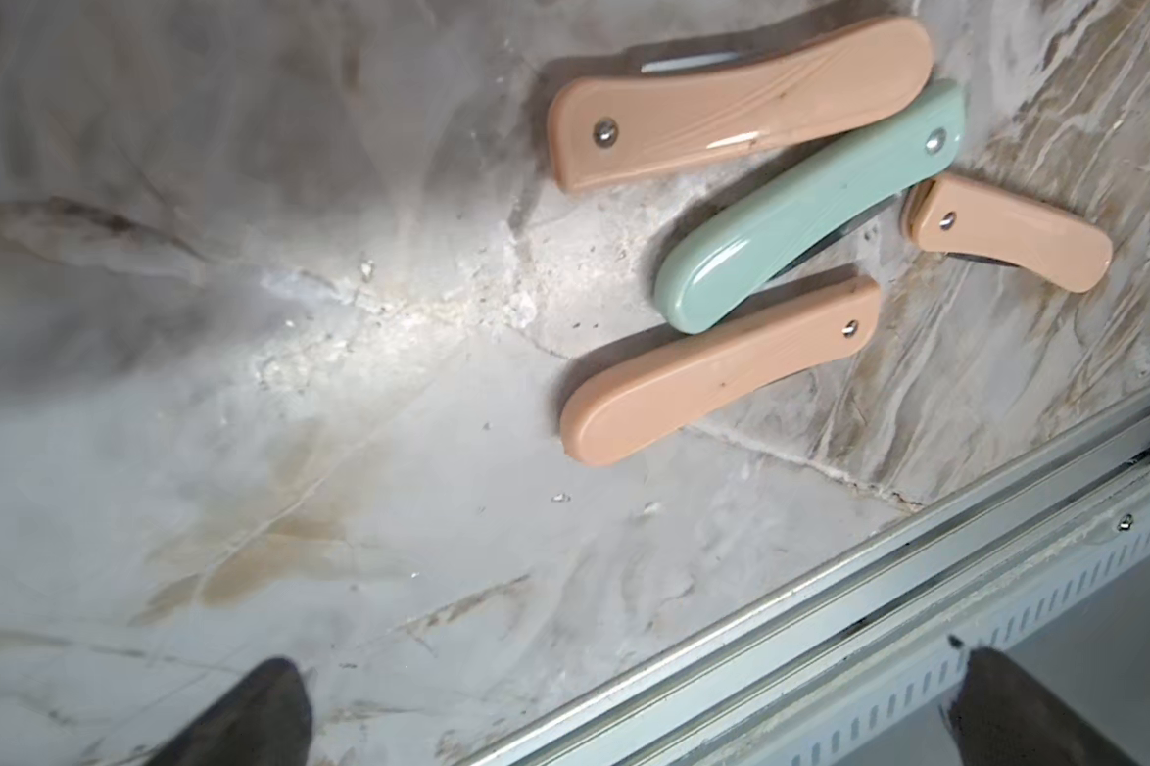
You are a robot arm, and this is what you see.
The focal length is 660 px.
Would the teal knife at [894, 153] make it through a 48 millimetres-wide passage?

yes

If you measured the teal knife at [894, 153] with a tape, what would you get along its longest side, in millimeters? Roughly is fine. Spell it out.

ninety-eight millimetres

